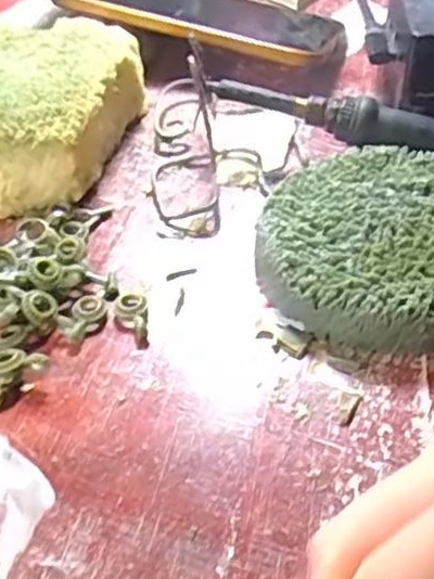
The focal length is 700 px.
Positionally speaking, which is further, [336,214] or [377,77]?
[377,77]

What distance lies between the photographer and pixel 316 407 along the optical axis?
0.251 m

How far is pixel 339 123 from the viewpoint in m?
0.331

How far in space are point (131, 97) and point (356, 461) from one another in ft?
0.749

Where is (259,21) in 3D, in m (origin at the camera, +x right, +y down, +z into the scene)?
(0.027, -0.170, 0.469)

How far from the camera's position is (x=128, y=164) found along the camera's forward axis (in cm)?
36.4

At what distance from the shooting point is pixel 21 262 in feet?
0.951

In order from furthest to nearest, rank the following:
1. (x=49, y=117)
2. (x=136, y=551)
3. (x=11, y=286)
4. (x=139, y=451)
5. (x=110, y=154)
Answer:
(x=110, y=154) > (x=49, y=117) > (x=11, y=286) > (x=139, y=451) > (x=136, y=551)

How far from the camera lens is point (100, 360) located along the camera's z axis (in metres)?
0.274

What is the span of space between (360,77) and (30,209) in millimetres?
201

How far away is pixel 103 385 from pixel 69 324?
32 millimetres

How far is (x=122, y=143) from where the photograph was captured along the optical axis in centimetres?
37.6

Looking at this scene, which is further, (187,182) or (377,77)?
(377,77)

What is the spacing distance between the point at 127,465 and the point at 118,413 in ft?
0.075

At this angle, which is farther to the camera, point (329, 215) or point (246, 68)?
point (246, 68)

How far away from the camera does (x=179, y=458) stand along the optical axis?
0.240 metres

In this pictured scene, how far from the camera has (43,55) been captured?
1.174ft

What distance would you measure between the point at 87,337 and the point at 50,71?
0.468 ft

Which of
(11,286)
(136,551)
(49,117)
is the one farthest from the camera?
(49,117)

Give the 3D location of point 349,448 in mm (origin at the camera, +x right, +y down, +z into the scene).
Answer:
(46, 55, 238)

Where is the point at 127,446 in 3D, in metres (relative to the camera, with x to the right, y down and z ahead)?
(-0.032, 0.055, 0.245)

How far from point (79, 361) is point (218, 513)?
87mm

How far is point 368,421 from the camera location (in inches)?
9.64
